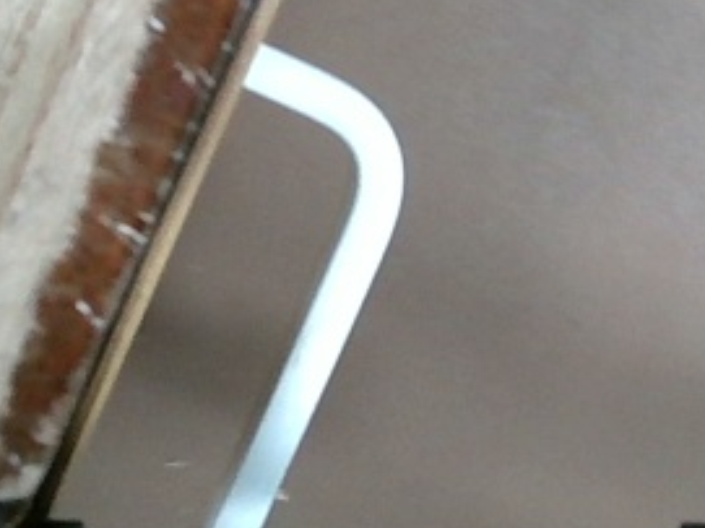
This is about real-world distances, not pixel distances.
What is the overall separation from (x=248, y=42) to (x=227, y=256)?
17.2 cm

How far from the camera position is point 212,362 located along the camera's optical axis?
30.7 centimetres

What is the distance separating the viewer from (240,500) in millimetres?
315

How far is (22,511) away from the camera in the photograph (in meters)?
0.136

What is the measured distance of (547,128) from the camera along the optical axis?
301 millimetres

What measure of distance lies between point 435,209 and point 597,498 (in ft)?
0.351

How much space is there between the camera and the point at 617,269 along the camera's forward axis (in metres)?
0.309

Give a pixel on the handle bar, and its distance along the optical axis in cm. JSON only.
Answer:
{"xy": [318, 316], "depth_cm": 30.6}

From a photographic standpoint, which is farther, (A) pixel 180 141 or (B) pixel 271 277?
(B) pixel 271 277

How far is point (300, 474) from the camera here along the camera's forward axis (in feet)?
1.031

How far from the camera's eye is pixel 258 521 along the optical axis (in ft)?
1.037

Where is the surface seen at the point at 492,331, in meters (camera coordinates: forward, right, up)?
(0.310, 0.044, -0.021)

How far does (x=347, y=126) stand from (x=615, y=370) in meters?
0.114

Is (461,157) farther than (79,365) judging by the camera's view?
Yes

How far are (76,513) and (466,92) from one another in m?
0.171

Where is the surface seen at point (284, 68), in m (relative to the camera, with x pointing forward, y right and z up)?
(0.293, -0.019, 0.057)

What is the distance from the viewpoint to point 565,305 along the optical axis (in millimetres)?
310
